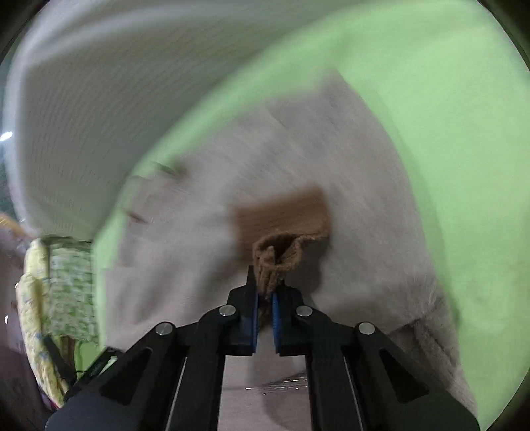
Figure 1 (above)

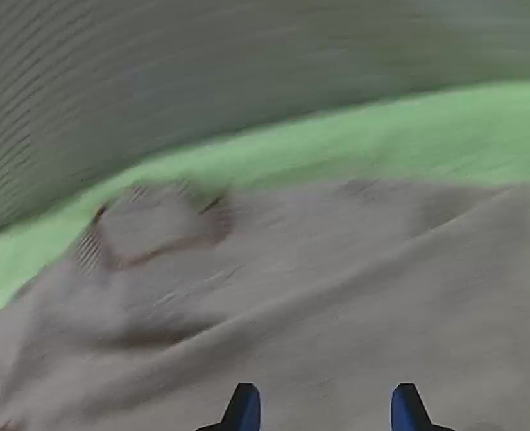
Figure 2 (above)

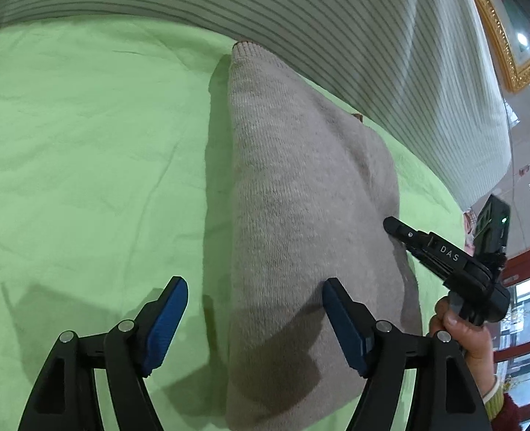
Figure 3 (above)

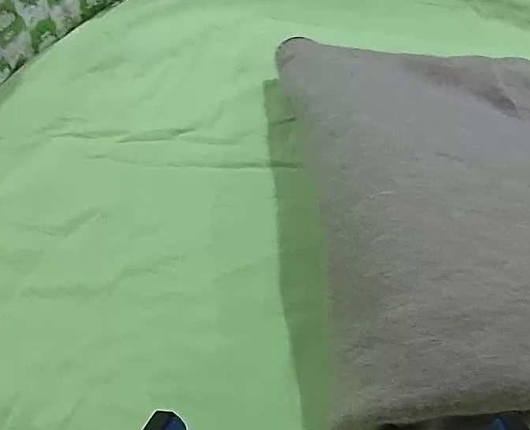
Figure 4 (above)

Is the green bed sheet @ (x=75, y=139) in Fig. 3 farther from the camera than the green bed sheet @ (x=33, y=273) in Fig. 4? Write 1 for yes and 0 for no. 0
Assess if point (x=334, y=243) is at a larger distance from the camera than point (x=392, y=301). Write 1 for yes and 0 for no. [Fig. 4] 1
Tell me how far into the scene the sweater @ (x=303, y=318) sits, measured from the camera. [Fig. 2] 20.0 centimeters
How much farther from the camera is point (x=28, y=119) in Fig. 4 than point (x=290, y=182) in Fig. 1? 24.7 centimeters
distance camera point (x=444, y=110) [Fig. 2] 23.9 centimeters
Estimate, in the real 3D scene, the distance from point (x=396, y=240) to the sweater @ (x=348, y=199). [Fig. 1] 3.8 centimeters
